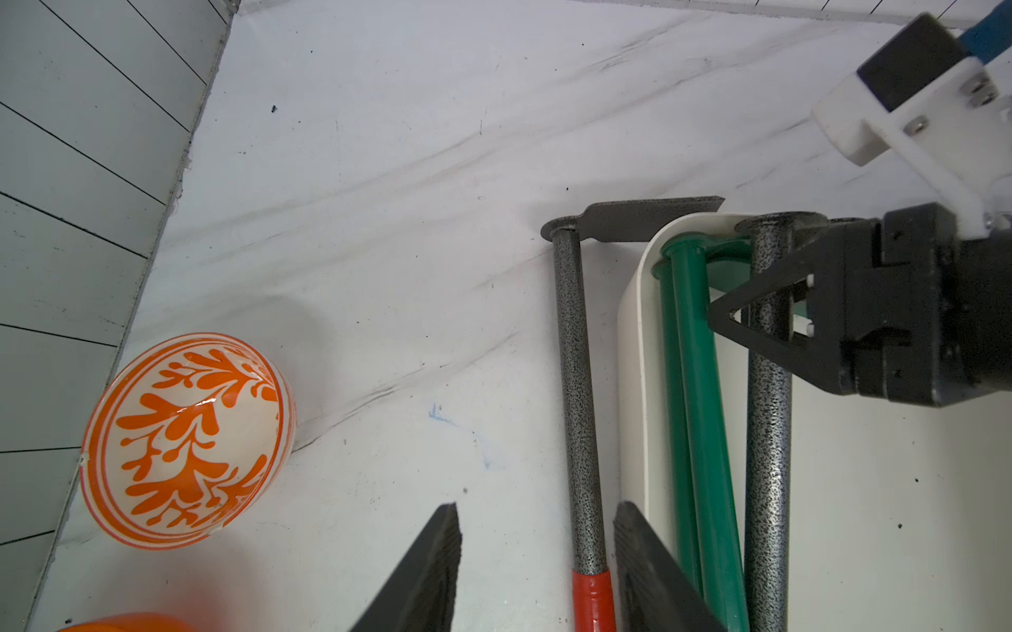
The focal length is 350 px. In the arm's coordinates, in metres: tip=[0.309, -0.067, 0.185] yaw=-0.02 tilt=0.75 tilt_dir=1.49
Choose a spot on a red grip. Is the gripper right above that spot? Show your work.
Red grip: pixel (592, 586)
Going straight down, the gripper lands at: (506, 459)
Offset right in the image ~ 0.055 m
Offset up in the image ~ -0.071 m
Image right, in the arm's axes = (cos(yaw), sin(yaw)) = (cos(-0.02), sin(-0.02)) = (1.000, -0.020)
Image up, in the arm's axes = (-sin(yaw), cos(yaw)) = (0.020, 1.000)
Move = offset right * image right + offset up * image up = 0.055 * (1.000, -0.020) + (-0.071) * (0.020, 1.000) = (0.054, -0.072) m
Target = tip + move = (0.309, -0.067) + (0.054, -0.072) = (0.363, -0.139) m
Length of the move = sqrt(0.054**2 + (-0.072)**2) = 0.090 m
Lined up (within 0.02 m)? 0.090 >= 0.02, so no
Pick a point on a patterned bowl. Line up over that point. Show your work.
Patterned bowl: pixel (191, 426)
Going straight down, the gripper lands at: (506, 459)
Offset right in the image ~ -0.214 m
Offset up in the image ~ 0.021 m
Image right, in the arm's axes = (cos(yaw), sin(yaw)) = (cos(-0.02), sin(-0.02)) = (1.000, -0.020)
Image up, in the arm's axes = (-sin(yaw), cos(yaw)) = (0.020, 1.000)
Move = offset right * image right + offset up * image up = -0.214 * (1.000, -0.020) + 0.021 * (0.020, 1.000) = (-0.214, 0.025) m
Target = tip + move = (0.309, -0.067) + (-0.214, 0.025) = (0.095, -0.042) m
Length of the move = sqrt((-0.214)**2 + 0.025**2) = 0.215 m
Lined up already (within 0.02 m)? 0.215 >= 0.02, so no
